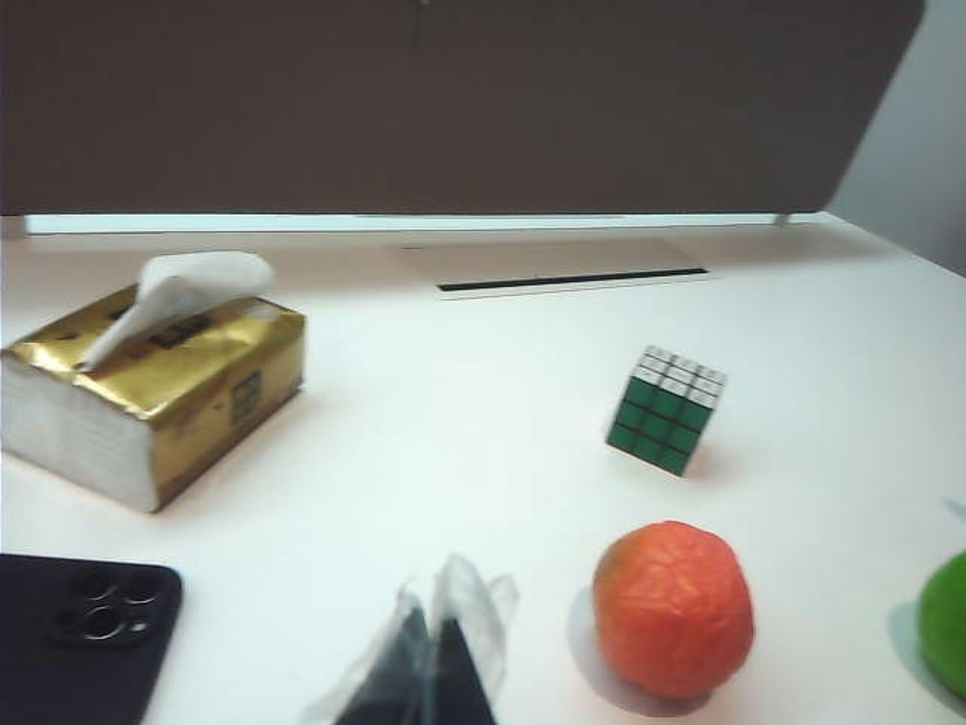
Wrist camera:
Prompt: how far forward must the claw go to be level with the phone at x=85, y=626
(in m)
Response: 0.122 meters

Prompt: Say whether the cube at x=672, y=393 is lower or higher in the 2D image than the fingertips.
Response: Higher

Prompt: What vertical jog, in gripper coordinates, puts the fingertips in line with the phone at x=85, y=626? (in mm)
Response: Down by 143 millimeters

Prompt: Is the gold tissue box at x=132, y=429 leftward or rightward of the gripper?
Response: Left

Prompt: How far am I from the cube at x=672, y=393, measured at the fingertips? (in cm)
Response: 36.9 centimeters

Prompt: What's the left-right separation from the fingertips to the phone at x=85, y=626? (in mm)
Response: Left by 154 millimeters

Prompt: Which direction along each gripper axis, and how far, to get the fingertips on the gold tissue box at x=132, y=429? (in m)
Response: Left by 0.160 meters, down by 0.101 meters, forward by 0.196 meters

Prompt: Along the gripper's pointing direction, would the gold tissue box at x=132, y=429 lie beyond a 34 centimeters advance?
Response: No

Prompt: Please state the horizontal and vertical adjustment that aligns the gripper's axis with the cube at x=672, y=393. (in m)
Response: Right by 0.120 meters, down by 0.151 meters

